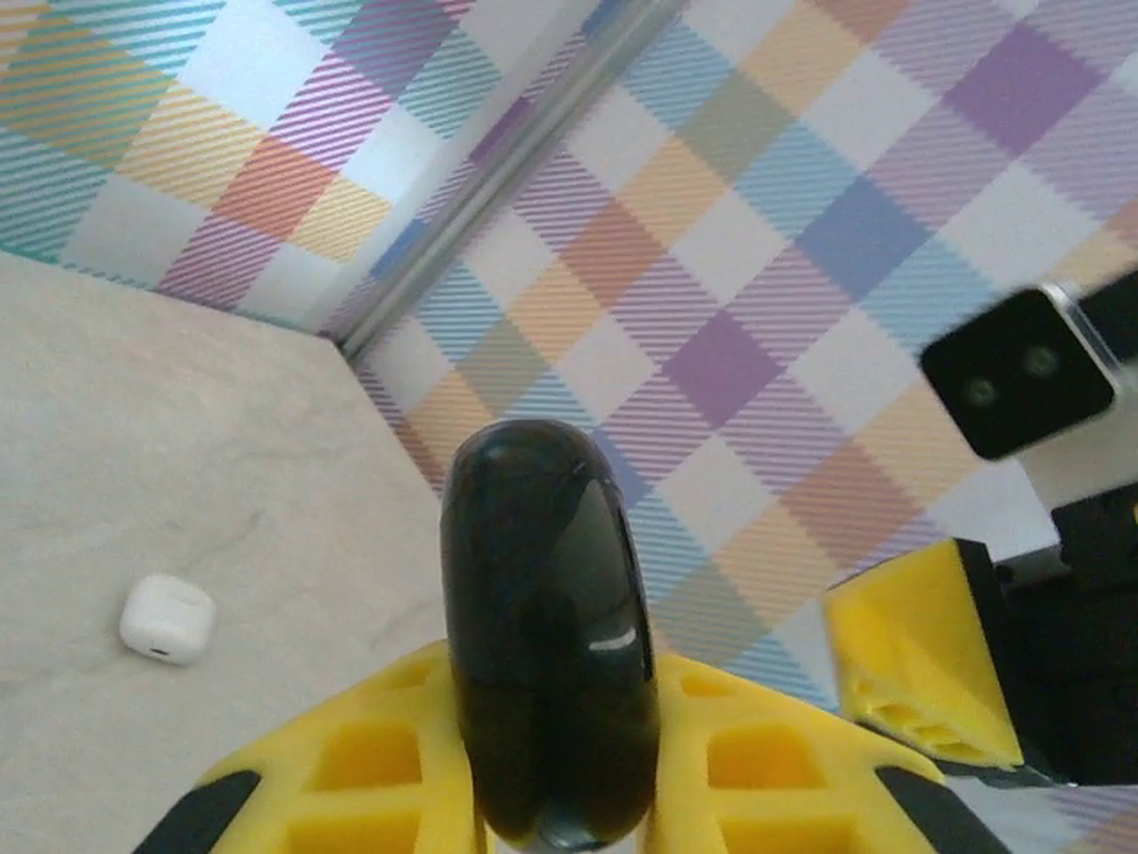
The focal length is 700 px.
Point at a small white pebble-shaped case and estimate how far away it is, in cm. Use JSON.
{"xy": [168, 614], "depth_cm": 36.0}
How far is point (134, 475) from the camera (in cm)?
43.9
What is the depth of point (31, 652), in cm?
31.8
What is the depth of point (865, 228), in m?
0.652
